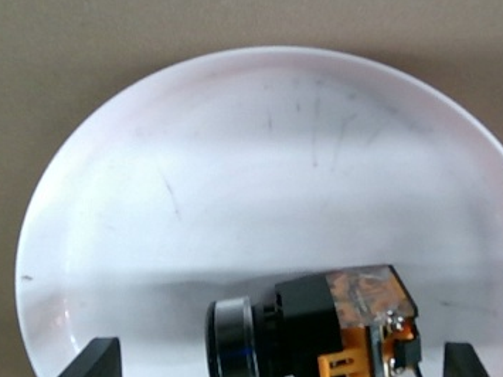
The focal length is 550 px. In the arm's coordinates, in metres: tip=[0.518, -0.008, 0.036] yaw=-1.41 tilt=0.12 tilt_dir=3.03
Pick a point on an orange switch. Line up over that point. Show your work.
Orange switch: at (313, 345)
Spot straight below the gripper: (289, 344)
Offset right in the picture ≈ 0.007 m
Offset up in the picture ≈ 0.001 m
Picture right, in the arm's axes = (cos(yaw), sin(yaw)) = (cos(-1.41), sin(-1.41)) = (0.160, -0.987)
Picture up, in the arm's axes = (-sin(yaw), cos(yaw)) = (0.987, 0.160)
Move = offset right × picture right + offset up × picture up = 0.007 × (0.160, -0.987) + 0.001 × (0.987, 0.160) = (0.002, -0.007) m
New position = tip + move = (0.518, -0.008) + (0.002, -0.007) = (0.520, -0.015) m
Length of the move = √(0.002² + (-0.007)²) = 0.007 m
Lined up before the move (within 0.02 m)? 0.007 < 0.02, so yes
